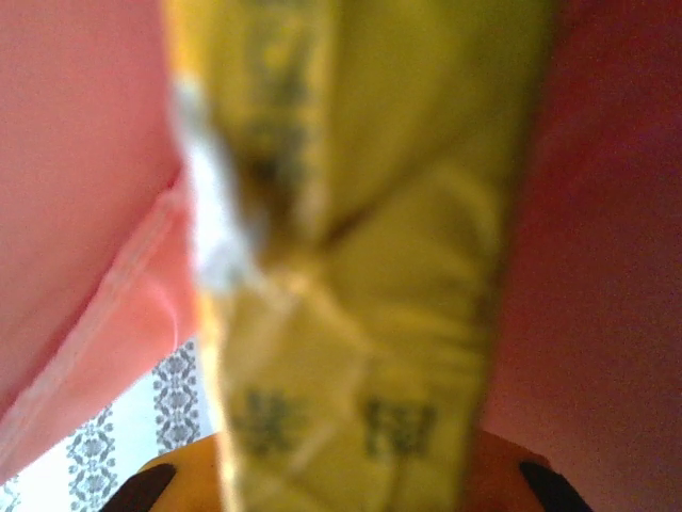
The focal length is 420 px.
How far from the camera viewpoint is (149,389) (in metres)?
0.690

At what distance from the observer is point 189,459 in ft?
0.213

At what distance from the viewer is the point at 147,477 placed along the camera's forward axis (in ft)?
0.198

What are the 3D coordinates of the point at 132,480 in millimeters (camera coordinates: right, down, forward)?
(-30, 32, 60)

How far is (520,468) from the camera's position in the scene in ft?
0.204

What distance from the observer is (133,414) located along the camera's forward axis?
0.680m

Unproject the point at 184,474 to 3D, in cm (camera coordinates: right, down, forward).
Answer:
(-2.3, 3.1, 6.1)

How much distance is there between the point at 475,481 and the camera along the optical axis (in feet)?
0.203

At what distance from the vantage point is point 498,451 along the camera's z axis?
68 millimetres

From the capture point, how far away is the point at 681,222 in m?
0.110

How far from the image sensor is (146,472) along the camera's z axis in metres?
0.062

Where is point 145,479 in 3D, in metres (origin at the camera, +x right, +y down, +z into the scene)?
(-0.028, 0.032, 0.060)
